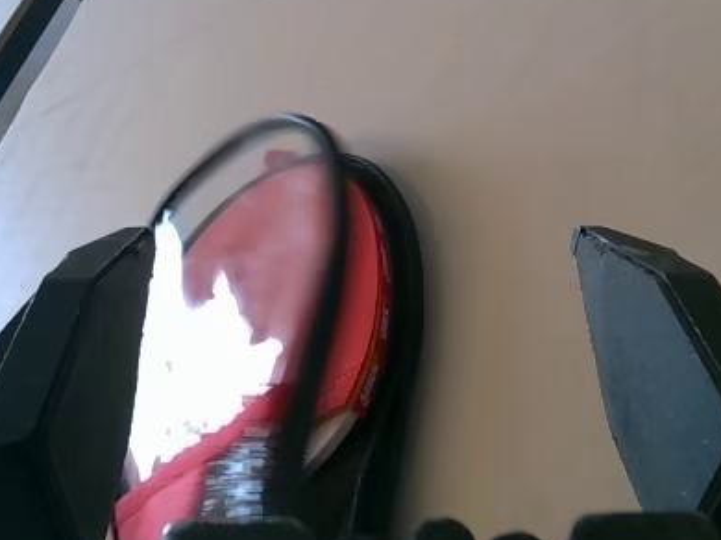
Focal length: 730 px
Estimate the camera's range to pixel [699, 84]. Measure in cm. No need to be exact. 24 cm
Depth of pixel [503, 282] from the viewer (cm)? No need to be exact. 25 cm
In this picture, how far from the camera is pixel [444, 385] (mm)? 248 mm
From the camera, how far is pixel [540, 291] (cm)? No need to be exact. 24 cm
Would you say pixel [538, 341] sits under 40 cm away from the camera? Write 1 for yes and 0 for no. 1
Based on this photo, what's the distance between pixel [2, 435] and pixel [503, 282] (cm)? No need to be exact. 20 cm
